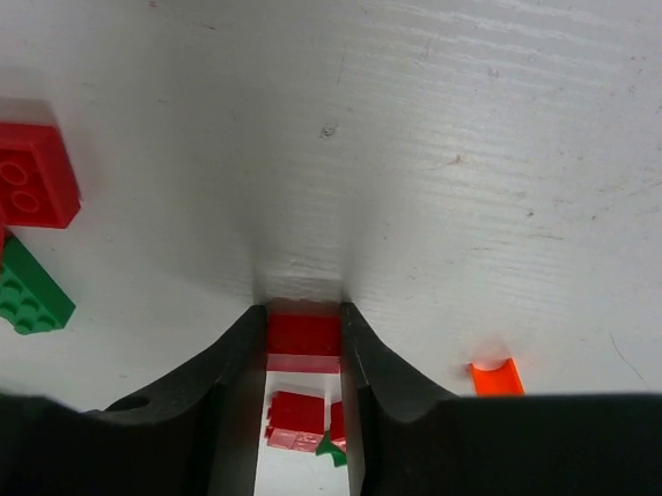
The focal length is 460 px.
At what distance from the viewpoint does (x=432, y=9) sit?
9.1 cm

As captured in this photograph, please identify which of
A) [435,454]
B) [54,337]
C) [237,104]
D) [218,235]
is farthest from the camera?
[54,337]

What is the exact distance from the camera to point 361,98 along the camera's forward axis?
0.103 metres

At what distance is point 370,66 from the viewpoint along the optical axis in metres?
0.099

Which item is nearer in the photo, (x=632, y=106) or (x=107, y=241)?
(x=632, y=106)

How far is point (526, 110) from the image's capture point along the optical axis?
0.105m

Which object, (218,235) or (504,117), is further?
(218,235)

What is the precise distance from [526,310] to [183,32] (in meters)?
0.128

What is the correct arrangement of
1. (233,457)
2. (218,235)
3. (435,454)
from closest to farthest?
1. (435,454)
2. (233,457)
3. (218,235)

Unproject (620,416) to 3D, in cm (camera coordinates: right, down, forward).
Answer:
(2.1, 1.2, 3.3)

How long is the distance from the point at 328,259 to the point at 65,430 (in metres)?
0.102

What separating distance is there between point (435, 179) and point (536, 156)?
0.081ft

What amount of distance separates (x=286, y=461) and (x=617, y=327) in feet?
0.524

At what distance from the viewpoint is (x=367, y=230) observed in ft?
0.421

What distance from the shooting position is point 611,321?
0.505ft

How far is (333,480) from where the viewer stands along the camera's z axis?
0.240m

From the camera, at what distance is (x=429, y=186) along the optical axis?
11.9cm

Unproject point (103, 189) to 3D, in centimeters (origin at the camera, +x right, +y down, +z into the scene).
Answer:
(-6.0, -1.6, 11.9)

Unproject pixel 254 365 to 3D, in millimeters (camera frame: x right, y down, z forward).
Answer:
(-18, 28, 108)

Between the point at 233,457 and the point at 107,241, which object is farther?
the point at 107,241

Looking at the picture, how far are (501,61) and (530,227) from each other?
0.049 m

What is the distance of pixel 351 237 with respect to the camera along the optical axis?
13.0 cm

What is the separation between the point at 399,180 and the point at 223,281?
0.063 meters
